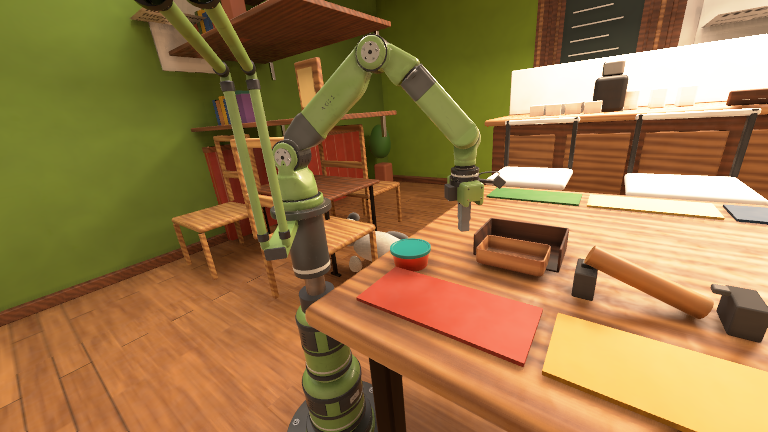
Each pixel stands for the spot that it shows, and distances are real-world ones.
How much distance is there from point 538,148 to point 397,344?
7.269 feet

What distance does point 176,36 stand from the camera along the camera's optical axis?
260.9 cm

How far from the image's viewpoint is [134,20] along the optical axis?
2.388 meters

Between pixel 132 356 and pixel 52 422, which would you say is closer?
pixel 52 422

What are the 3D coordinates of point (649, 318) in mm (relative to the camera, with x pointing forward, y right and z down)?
(513, 465, 179)

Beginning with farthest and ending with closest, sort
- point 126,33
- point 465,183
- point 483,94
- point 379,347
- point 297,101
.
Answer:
point 483,94 → point 297,101 → point 126,33 → point 465,183 → point 379,347

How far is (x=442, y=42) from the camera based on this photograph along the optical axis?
4201mm

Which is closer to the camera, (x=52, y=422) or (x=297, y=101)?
(x=52, y=422)

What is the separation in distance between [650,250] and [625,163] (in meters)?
1.625

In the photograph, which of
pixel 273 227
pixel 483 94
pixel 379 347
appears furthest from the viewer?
pixel 483 94

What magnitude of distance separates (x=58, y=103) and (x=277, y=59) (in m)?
1.787

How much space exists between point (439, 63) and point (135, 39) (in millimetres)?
3528

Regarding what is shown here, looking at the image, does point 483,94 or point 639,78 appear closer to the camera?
point 639,78

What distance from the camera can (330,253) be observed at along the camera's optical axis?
64.92 inches

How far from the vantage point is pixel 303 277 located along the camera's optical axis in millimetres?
854

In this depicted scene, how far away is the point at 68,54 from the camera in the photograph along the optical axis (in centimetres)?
212.9

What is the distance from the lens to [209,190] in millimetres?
3018

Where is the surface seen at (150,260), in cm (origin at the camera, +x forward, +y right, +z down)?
(265.4, -211.3, 40.3)

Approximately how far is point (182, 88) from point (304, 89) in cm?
160.0

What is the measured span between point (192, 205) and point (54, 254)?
3.257 feet

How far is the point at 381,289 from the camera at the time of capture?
0.648 metres

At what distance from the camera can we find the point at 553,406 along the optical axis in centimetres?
38.0

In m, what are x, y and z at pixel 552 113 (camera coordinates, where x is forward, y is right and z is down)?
(2.174, 1.249, -0.760)
